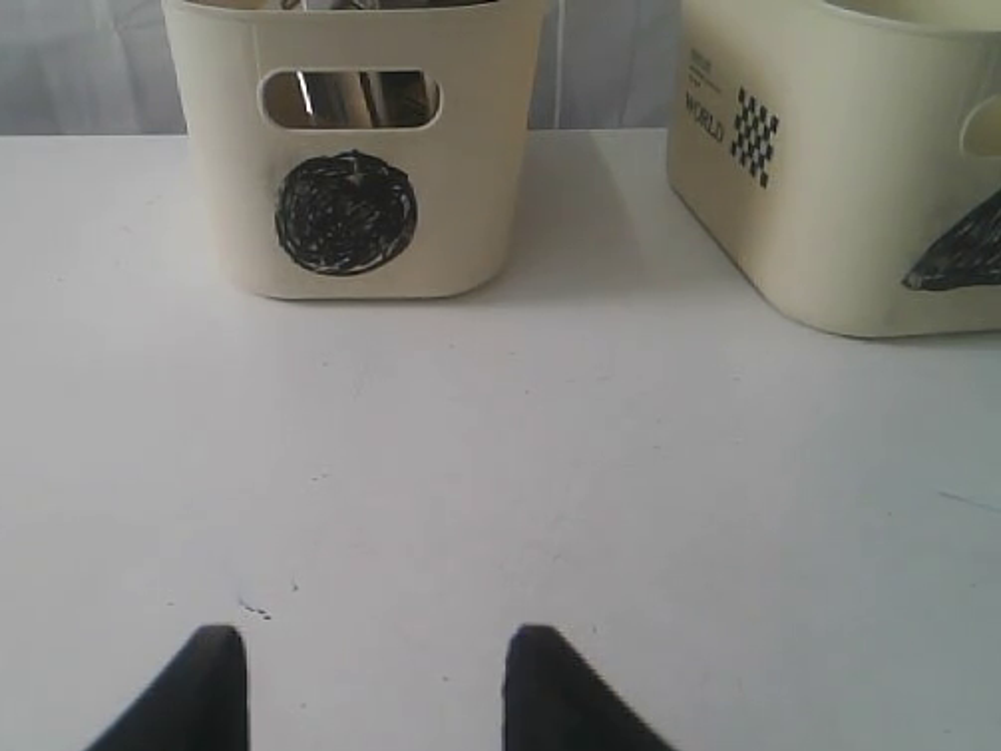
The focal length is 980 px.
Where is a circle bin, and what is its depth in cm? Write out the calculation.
Position in the image: (351, 210)
Endpoints: (192, 149), (522, 149)
Size in the image = 522 - 192 = 330 px
Actual size ≈ 15.5 cm
Distance from the camera = focal length × actual size / size in the image = 980 × 15.5 / 330 = 46.0 cm
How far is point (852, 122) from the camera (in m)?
0.401
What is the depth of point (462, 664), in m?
0.313
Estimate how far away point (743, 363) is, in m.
0.450
